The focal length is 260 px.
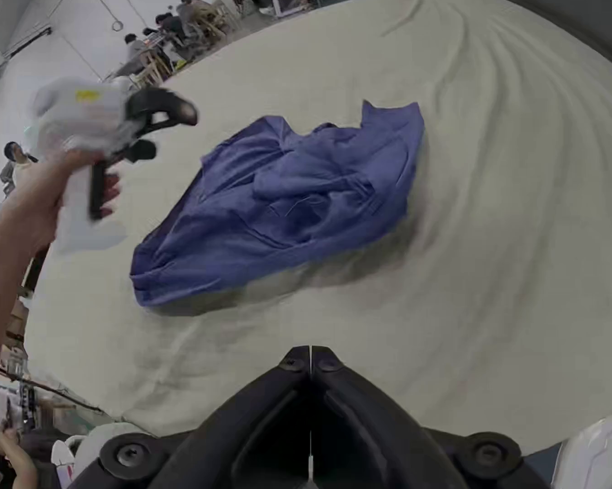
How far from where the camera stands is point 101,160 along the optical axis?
22.6 cm

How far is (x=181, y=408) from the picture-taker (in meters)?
0.242

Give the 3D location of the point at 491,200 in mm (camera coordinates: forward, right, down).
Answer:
(221, 192, -44)

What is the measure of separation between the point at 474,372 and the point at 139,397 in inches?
15.42

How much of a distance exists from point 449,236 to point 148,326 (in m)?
0.395

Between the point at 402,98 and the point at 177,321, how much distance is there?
0.451 m

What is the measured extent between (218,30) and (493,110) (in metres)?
5.438

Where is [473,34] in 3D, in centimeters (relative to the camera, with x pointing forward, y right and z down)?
(36.9, 38.0, -47.1)

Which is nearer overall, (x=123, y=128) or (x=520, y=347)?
(x=520, y=347)

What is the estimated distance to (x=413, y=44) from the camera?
0.411m

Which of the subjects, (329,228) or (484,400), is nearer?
(484,400)

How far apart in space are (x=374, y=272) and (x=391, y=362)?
85 millimetres

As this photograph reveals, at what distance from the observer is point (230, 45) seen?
38.50 inches

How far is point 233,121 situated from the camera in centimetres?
48.7

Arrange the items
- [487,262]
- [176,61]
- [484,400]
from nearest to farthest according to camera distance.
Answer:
[484,400], [487,262], [176,61]

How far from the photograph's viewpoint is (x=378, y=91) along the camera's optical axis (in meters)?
0.364

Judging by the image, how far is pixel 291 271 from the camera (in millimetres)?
272

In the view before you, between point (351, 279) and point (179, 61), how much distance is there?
5271mm

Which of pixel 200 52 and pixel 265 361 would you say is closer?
pixel 265 361

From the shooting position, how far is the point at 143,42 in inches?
123.01

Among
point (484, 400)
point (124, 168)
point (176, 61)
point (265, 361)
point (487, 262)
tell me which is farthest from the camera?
point (176, 61)

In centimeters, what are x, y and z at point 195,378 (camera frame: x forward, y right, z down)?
(25.4, -12.6, 15.5)

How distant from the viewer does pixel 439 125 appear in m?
0.287
